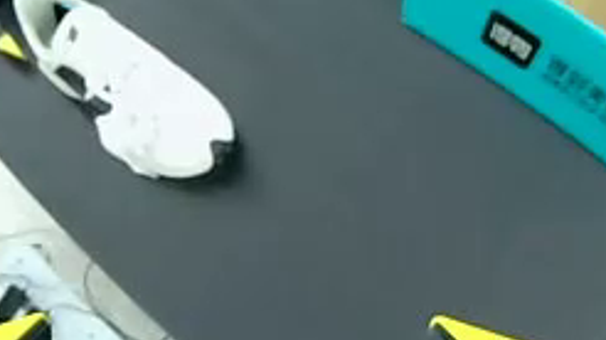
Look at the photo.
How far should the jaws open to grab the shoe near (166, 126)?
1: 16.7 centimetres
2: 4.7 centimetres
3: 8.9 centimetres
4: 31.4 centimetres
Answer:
3
